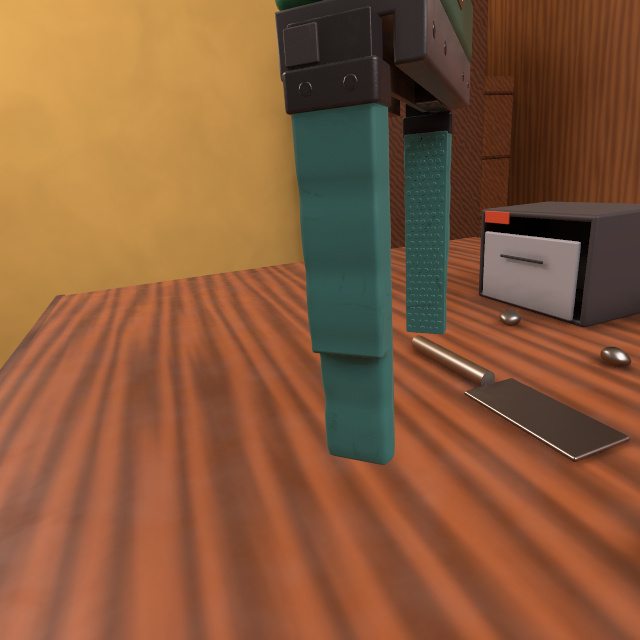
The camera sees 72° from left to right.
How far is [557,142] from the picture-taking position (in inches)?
100.22

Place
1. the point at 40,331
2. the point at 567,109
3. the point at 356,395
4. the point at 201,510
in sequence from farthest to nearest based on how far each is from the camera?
the point at 567,109 → the point at 40,331 → the point at 201,510 → the point at 356,395

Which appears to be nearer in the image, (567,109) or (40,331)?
(40,331)

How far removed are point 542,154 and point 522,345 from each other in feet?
8.70

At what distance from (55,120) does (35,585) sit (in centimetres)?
248.7

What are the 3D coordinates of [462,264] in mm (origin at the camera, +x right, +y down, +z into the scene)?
(292, -114, 900)

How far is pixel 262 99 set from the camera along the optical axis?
2.47m

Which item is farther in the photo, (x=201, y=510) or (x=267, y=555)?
(x=201, y=510)

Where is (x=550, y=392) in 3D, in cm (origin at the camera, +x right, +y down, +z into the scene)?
(19.9, 6.2, 37.9)

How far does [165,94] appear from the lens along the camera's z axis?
2285 millimetres

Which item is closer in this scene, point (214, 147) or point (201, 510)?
point (201, 510)

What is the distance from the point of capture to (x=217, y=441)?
0.34 m

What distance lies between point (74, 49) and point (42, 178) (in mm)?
629

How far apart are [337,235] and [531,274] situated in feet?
1.67

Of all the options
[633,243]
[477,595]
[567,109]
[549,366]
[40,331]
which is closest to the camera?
[477,595]

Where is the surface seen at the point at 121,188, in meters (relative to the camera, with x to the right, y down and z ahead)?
(-1.049, -0.695, 2.321)

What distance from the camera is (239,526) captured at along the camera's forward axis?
0.842ft

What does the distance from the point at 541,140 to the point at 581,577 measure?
2968mm

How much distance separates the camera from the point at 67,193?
2.24 meters

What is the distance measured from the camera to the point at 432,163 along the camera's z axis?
0.820 feet

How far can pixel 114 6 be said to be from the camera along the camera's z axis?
2.11m

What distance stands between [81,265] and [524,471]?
2.52m

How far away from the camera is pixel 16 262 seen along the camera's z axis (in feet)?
7.32
